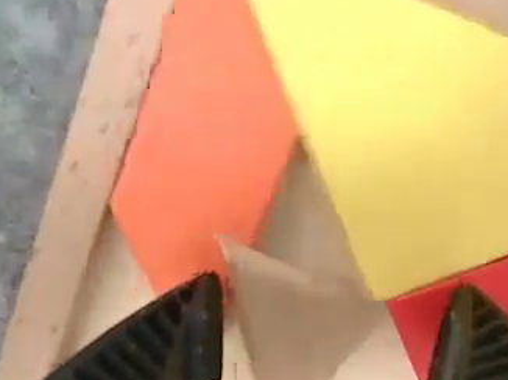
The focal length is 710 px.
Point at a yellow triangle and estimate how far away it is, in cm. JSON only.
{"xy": [465, 148], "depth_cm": 11.7}
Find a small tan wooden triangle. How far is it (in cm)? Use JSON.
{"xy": [301, 321], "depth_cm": 13.2}
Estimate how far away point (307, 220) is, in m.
0.127
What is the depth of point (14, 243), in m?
0.134
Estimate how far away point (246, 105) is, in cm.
12.0
